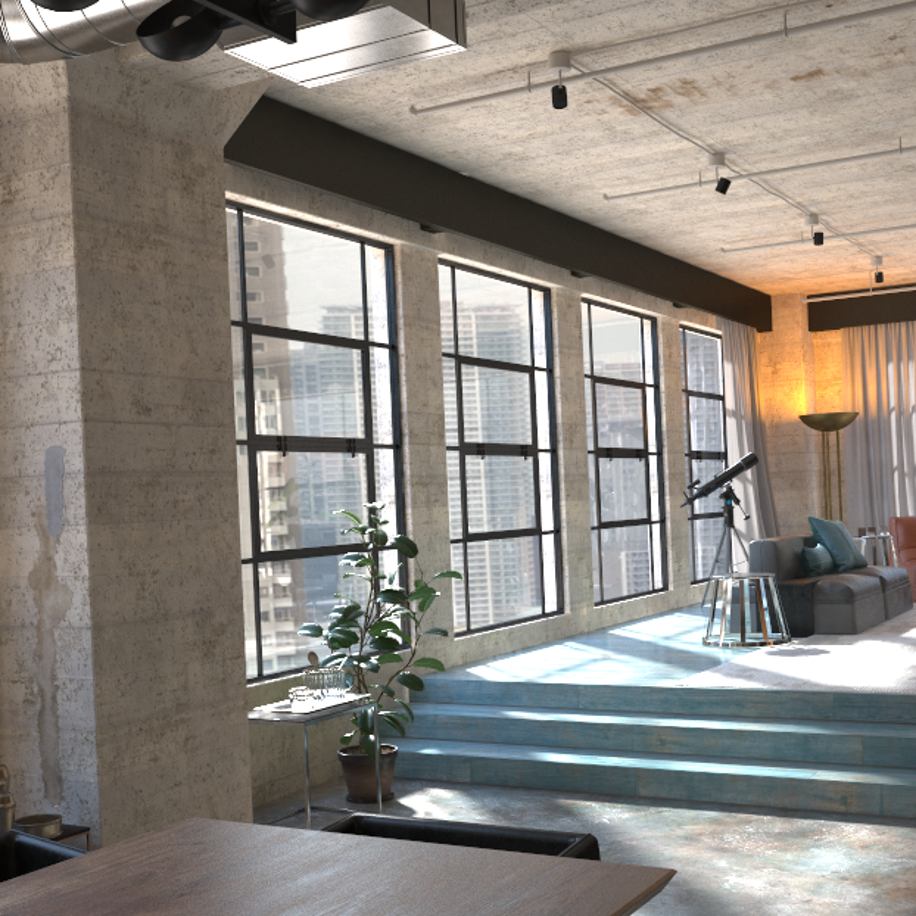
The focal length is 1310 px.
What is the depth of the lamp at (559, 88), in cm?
631.0
